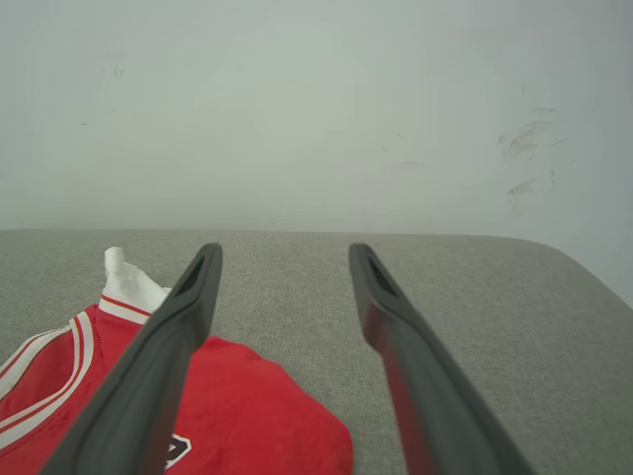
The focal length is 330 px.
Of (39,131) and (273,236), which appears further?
(39,131)

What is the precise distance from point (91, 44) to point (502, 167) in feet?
2.59

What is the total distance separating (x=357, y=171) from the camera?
63.4 centimetres

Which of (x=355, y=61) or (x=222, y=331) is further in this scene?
(x=355, y=61)

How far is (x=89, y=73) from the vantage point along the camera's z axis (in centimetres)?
55.6

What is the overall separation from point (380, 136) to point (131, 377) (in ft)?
1.97

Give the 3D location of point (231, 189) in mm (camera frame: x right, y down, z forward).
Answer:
(-177, -102, 659)

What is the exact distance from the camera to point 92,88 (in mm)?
569

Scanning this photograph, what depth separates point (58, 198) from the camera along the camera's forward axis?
68.3 cm

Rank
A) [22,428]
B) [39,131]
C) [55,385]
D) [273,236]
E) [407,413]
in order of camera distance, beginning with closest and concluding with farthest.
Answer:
[407,413], [22,428], [55,385], [273,236], [39,131]

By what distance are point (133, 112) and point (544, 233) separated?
0.85m

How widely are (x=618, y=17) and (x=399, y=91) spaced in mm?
340

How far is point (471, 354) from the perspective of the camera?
0.31 m

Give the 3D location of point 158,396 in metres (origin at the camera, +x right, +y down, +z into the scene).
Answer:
(-0.032, 0.032, 0.061)

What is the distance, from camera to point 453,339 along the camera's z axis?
32.0 centimetres

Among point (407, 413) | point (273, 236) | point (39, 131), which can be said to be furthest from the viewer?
point (39, 131)

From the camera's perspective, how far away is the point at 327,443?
0.21 meters

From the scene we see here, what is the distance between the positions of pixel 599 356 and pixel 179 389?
0.39m

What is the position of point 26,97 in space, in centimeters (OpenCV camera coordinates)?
(-59.1, -28.7, 57.8)

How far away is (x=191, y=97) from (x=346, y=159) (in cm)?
31.4

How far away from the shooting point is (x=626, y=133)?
22.97 inches

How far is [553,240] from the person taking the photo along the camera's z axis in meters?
0.69
